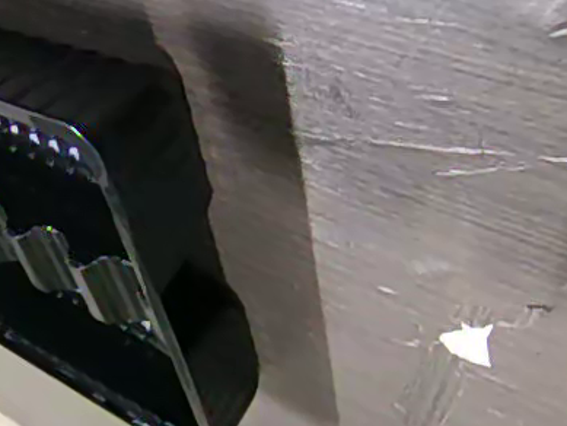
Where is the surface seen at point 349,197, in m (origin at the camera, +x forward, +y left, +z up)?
(0.194, -0.014, 0.003)

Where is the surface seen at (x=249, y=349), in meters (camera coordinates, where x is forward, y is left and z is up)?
(0.264, 0.011, -0.045)

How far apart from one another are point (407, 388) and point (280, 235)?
0.192 ft

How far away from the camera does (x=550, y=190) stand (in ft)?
0.525

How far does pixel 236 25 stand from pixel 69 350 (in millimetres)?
165

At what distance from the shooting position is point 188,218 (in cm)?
20.9

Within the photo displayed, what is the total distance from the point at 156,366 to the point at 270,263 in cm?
6.9

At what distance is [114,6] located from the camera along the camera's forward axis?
0.199 metres

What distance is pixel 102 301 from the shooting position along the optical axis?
23.6 cm

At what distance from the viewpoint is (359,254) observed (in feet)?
0.679

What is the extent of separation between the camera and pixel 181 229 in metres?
0.206

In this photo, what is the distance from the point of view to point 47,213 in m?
0.248

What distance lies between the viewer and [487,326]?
0.643 feet

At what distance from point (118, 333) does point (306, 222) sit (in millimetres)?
106

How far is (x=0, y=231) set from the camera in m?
0.255

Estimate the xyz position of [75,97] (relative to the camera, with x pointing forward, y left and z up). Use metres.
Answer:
(0.182, 0.047, 0.026)
